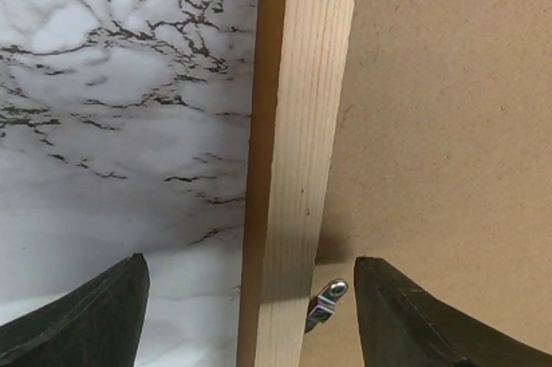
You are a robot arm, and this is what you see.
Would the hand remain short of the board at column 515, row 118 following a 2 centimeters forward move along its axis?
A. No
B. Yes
B.
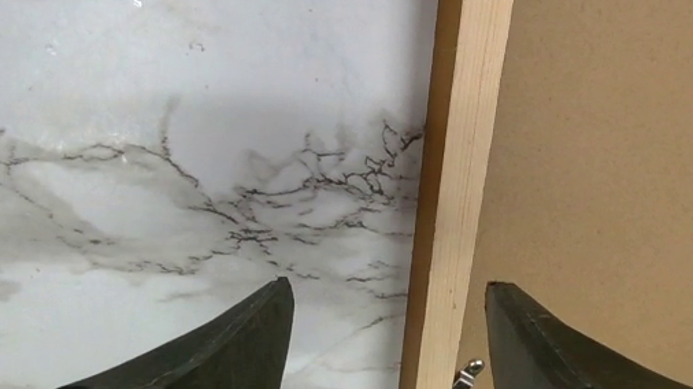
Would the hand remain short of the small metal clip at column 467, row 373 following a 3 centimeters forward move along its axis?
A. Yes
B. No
B.
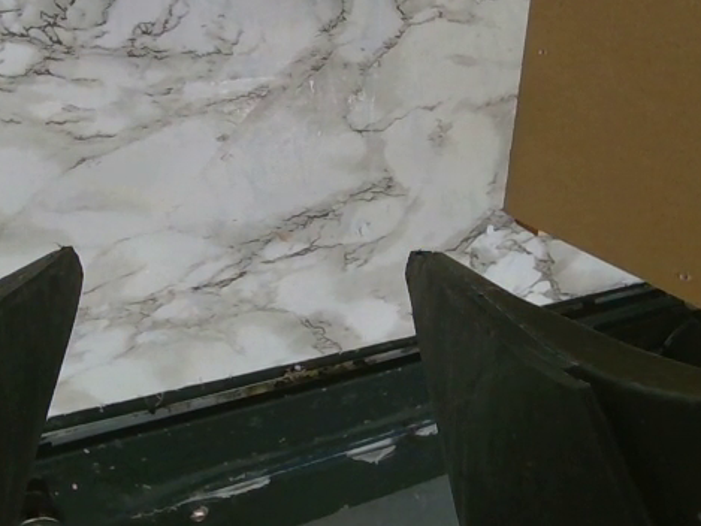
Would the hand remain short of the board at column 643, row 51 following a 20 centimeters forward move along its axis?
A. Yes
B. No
B.
